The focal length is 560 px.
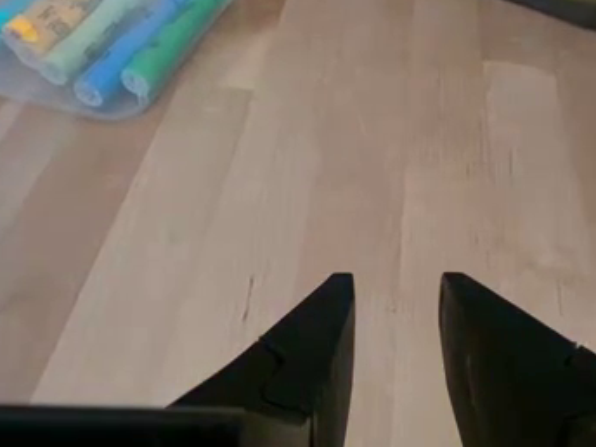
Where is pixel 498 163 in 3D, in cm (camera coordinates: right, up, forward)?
(11.2, 3.4, 30.7)

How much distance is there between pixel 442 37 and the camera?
14.95 inches

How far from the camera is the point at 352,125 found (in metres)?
0.323

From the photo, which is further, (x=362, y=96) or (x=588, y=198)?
(x=362, y=96)

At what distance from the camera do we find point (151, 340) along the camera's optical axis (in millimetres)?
240

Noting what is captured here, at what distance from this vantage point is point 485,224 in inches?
11.06

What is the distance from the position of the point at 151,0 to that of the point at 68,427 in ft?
0.992

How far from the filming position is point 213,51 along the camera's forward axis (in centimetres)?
36.3

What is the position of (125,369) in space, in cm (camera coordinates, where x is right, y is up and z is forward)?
(-6.9, -5.9, 23.2)

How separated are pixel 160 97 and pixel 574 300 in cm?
25.0

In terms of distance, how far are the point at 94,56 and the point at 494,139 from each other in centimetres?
22.9

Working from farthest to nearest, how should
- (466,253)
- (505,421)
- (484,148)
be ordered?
(484,148) → (466,253) → (505,421)

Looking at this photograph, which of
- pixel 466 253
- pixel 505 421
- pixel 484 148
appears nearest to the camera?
pixel 505 421

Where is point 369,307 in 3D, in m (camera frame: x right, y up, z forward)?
(0.032, -0.037, 0.251)

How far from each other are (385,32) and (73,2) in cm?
20.7

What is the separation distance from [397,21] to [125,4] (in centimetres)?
19.4

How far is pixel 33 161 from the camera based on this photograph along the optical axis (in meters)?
0.301

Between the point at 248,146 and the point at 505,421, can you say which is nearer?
the point at 505,421

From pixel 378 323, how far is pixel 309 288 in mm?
35

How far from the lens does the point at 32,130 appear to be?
1.035 ft

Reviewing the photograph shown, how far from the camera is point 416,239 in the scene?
274 mm

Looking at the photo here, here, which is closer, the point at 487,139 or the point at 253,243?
the point at 253,243

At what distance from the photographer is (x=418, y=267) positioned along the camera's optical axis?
0.265m
